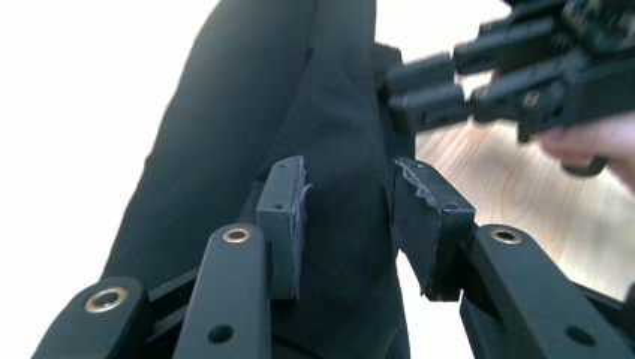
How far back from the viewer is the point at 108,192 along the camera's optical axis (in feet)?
0.556

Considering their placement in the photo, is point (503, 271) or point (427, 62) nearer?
point (503, 271)

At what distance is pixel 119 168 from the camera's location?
0.176m

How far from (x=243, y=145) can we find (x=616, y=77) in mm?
170

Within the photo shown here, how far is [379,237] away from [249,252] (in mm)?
67

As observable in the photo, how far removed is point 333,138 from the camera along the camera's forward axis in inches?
6.03

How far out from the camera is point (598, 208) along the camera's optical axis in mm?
269

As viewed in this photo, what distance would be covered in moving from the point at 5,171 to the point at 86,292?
154 mm

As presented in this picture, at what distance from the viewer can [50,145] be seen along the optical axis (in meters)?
0.171

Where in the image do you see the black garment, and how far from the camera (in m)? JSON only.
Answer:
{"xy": [337, 111], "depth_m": 0.163}

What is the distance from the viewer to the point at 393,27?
29.8cm

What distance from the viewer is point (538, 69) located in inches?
6.01

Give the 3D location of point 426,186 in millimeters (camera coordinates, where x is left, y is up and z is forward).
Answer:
(-29, -2, 87)

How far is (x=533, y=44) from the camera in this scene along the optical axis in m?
0.179

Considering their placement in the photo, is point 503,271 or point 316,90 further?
point 316,90

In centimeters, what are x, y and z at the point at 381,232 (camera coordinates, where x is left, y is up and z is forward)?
(-2.4, -2.0, 12.4)

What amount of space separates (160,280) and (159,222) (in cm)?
2.6

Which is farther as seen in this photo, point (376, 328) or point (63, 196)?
point (63, 196)
